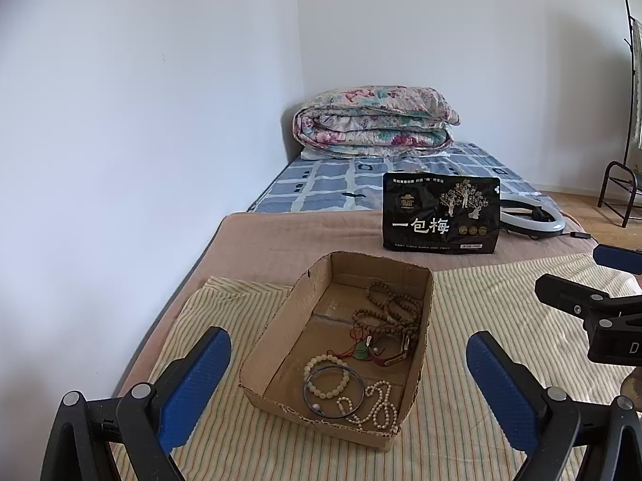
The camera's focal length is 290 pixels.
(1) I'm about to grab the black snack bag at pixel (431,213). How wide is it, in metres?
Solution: Looks like 0.151 metres.
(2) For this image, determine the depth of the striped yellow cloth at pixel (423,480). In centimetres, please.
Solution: Looks like 20.8 centimetres.
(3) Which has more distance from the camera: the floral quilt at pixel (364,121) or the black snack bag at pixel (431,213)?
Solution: The floral quilt is deeper.
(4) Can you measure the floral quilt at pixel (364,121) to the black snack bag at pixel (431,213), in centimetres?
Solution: Looks like 80.6 centimetres.
